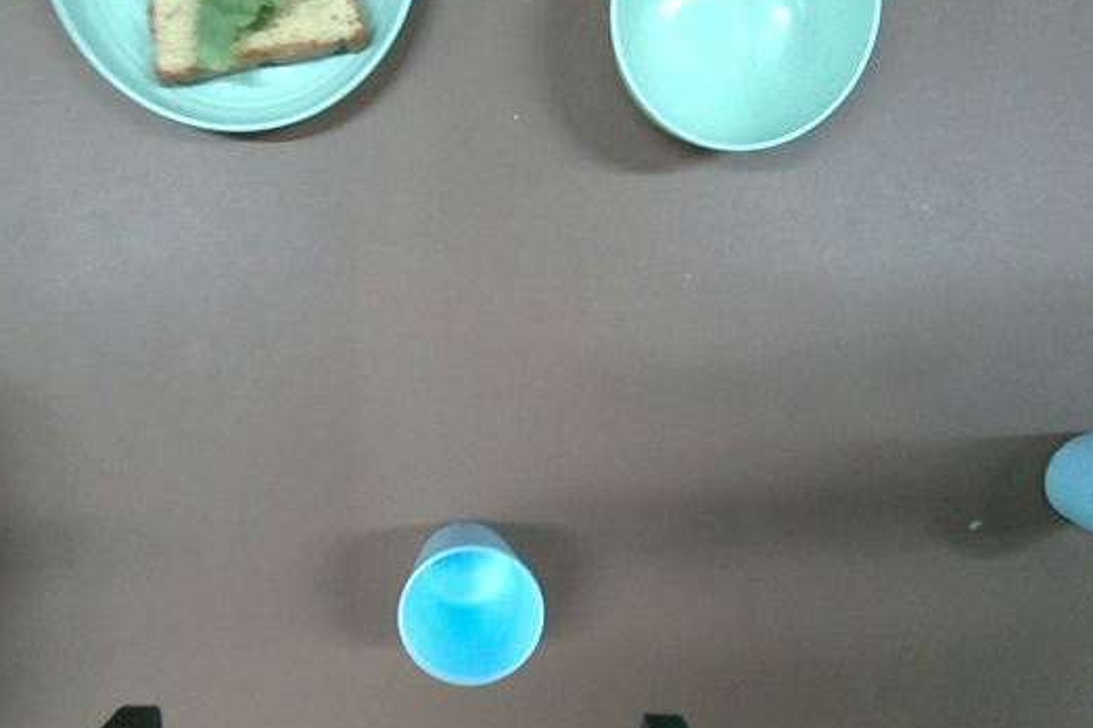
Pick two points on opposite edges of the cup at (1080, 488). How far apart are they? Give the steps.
Actual size ≈ 5.3 cm
Opposite edges: (1080, 436), (1080, 524)
Size in the image = 524 - 436 = 88 px
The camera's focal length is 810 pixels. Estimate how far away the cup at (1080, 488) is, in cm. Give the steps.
Depth = focal length × actual size / size in the image = 810 × 5.3 / 88 = 48.8 cm
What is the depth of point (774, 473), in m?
0.502
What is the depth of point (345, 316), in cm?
47.9
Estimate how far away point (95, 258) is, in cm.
46.9
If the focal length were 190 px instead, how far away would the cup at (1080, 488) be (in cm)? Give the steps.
Depth = focal length × actual size / size in the image = 190 × 5.3 / 88 = 11.4 cm
